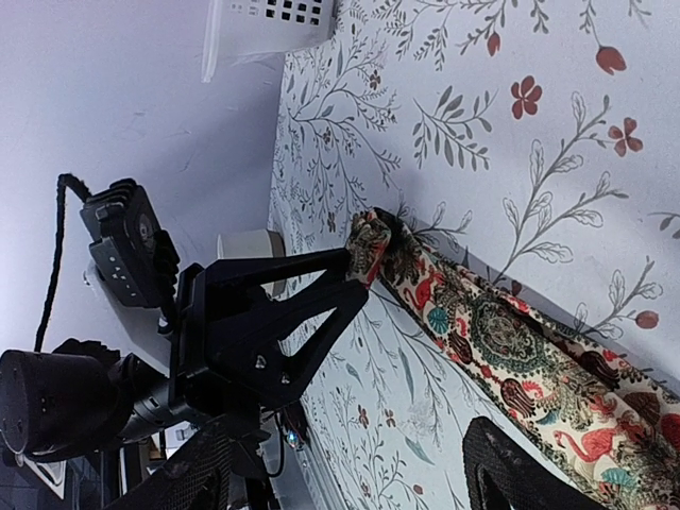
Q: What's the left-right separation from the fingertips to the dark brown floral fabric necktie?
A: right: 0.077 meters
